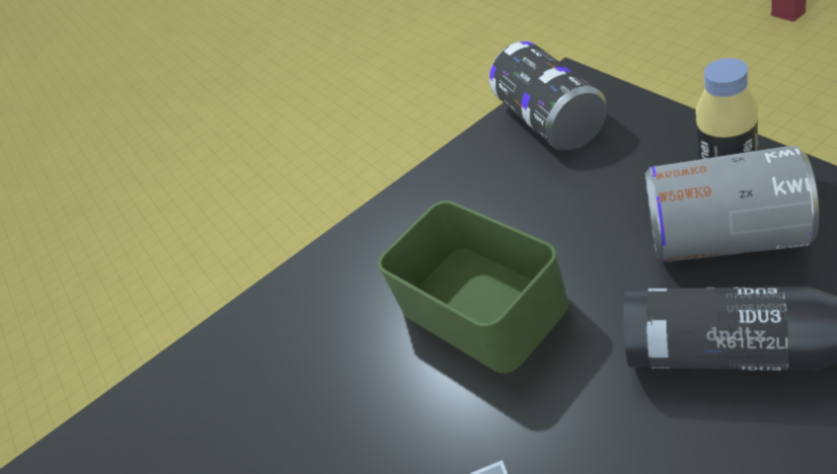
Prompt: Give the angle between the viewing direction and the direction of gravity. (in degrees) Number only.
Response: 48

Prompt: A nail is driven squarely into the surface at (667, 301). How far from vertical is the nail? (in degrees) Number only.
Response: 5

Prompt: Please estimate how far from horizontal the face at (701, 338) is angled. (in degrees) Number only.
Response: 50

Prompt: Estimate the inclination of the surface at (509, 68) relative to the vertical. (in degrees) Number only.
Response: 57

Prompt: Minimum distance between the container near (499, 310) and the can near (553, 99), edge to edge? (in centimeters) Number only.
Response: 12.4

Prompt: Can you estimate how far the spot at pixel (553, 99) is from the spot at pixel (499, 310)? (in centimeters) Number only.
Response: 20.6

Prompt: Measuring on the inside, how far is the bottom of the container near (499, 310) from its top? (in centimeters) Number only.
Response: 5.8

